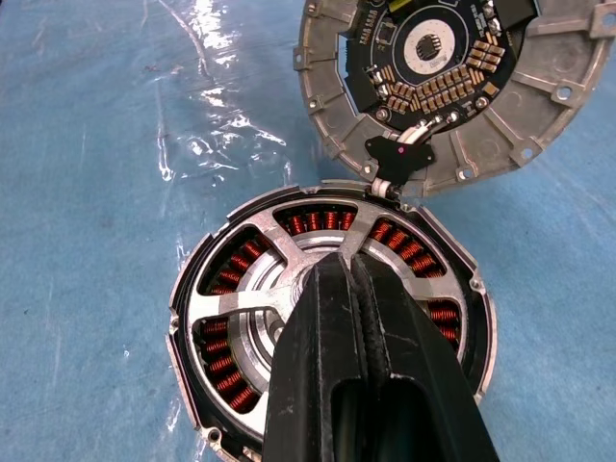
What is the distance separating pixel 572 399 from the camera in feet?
0.385

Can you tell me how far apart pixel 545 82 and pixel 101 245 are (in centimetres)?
17.2

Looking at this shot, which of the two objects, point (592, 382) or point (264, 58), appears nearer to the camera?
point (592, 382)

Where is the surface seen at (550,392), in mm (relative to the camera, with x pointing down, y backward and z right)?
(51, -119, 78)

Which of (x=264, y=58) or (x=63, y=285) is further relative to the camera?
(x=264, y=58)

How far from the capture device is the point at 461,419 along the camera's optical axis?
0.181 ft

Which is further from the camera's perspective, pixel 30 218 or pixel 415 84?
pixel 30 218

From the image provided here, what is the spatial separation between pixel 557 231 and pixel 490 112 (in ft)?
0.237

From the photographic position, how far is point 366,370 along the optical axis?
6.1cm

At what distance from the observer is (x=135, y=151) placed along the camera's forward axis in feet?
0.644

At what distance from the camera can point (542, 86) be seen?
98 mm

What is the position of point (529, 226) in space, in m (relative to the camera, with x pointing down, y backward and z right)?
(-0.002, -0.153, 0.091)

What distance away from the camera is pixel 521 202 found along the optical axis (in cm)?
16.0

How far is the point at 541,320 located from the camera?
132 millimetres

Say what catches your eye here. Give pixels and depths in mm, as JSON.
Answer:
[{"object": "silver-rimmed motor housing", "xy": [482, 318], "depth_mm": 103}]

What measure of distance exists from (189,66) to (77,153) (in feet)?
0.270

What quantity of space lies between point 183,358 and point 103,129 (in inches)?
6.12

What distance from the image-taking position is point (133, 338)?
0.464 feet
